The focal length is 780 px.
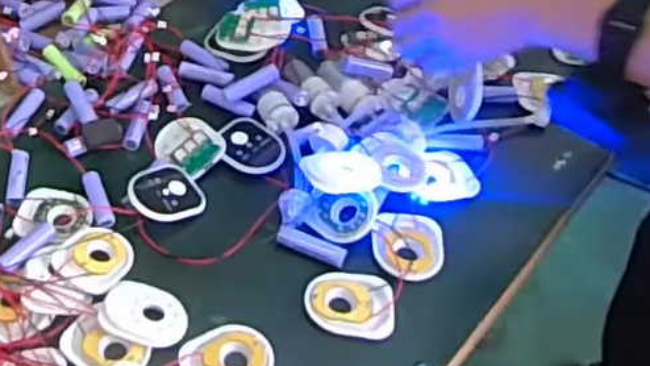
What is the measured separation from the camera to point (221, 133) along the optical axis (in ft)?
2.094

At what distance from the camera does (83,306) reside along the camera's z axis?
1.706 feet

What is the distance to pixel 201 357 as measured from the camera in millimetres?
516

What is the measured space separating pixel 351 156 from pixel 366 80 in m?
0.118

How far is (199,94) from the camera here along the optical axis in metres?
0.677

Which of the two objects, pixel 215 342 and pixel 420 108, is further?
pixel 420 108

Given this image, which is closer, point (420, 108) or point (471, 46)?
point (471, 46)

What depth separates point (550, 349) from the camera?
137.4 cm

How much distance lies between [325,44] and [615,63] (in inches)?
11.35

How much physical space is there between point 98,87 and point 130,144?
7.6 centimetres

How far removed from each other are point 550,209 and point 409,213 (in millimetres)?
104

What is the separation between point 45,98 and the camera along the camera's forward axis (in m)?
0.645

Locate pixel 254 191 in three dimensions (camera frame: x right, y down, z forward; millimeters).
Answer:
(-56, 7, 620)

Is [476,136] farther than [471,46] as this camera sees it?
Yes

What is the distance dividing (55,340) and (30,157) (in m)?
0.174

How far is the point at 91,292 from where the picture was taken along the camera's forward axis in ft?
1.730

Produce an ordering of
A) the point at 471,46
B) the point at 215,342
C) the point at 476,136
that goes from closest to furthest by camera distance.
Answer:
1. the point at 215,342
2. the point at 471,46
3. the point at 476,136

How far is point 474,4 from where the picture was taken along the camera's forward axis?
0.556m

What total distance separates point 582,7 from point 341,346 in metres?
0.260

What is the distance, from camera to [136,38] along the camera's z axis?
0.702 metres

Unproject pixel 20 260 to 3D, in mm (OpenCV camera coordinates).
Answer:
(-213, 56, 529)

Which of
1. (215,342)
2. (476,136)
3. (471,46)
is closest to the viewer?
(215,342)

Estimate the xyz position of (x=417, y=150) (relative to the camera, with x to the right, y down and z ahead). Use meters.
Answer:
(0.068, -0.026, 0.638)
